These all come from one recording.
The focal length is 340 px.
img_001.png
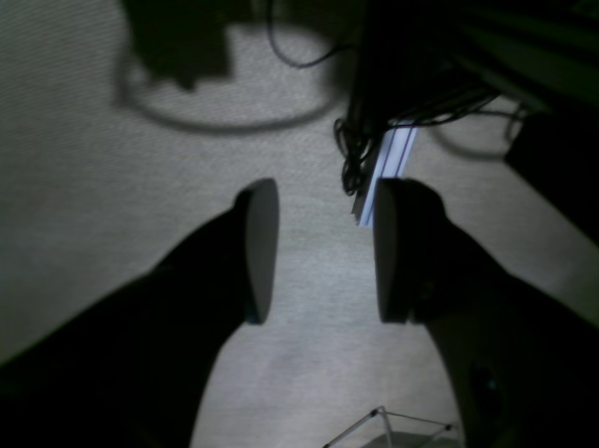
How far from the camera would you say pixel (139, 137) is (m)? 0.476 m.
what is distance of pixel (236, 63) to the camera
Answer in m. 0.424 m.
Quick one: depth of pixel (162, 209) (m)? 0.539 m.
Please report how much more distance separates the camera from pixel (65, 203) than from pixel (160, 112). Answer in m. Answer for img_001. 0.074 m.
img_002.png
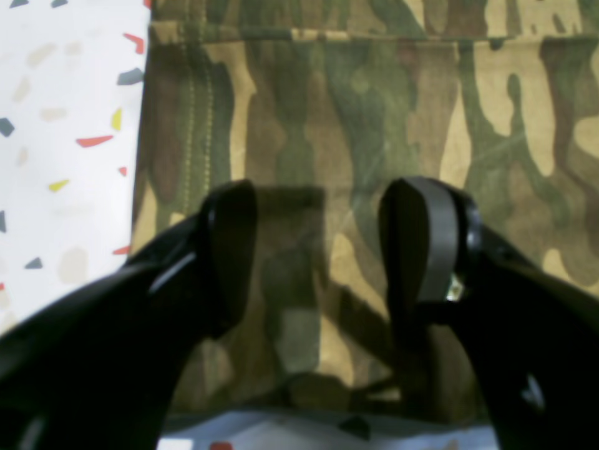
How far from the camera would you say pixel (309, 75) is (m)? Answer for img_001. 0.430 m.
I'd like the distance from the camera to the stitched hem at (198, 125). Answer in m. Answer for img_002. 0.137 m.
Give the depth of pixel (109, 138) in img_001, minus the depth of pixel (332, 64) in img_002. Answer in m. 0.345 m.
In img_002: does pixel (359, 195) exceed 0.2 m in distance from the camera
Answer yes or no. No.
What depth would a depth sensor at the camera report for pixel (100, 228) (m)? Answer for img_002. 0.134 m.
